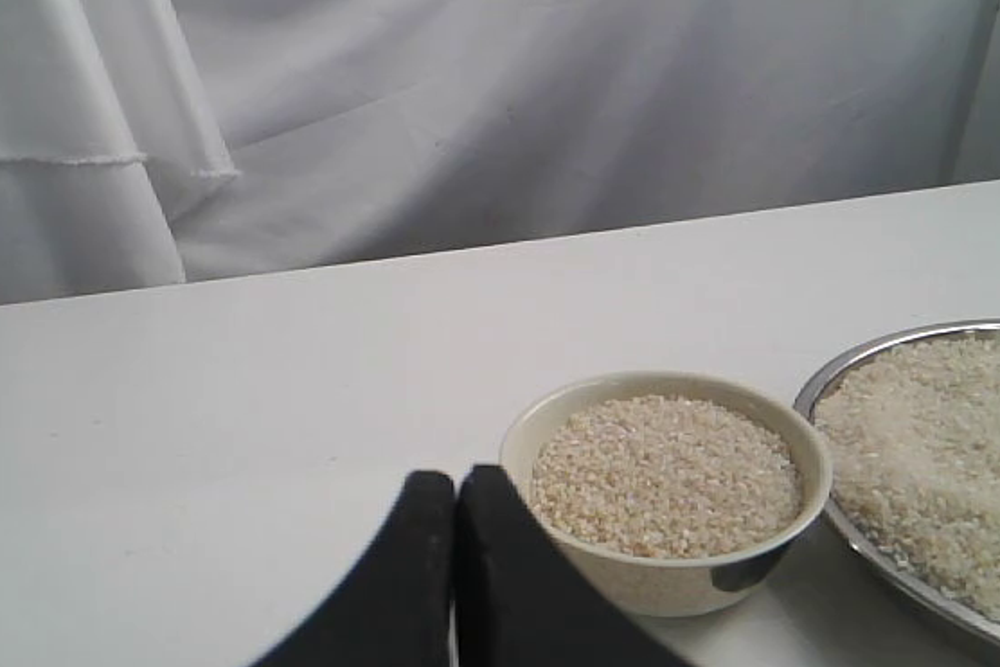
**Question:** Would moving the gripper 11 cm in its pointing direction leave it still before the rice seen at x=659, y=477?
**Answer:** Yes.

**Question:** Q: lateral offset of the rice seen at x=659, y=477 from the end effector's fingertips.
**Answer:** Just about 8.6 cm right.

